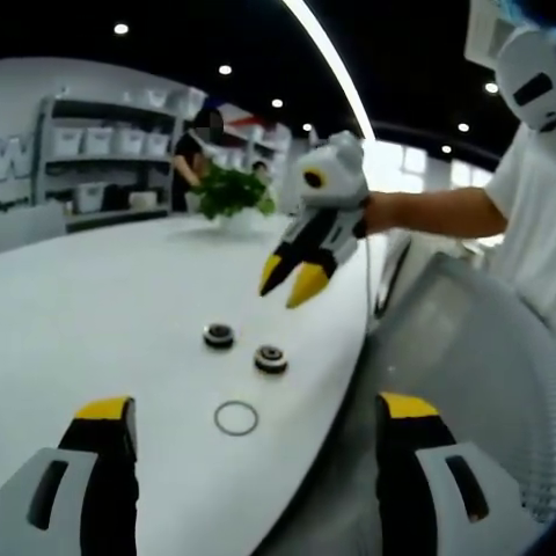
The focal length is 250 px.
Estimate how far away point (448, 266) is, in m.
0.270
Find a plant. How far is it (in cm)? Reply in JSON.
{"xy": [226, 191], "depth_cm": 88.6}
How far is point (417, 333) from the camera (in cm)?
27.3
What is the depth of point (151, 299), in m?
0.437
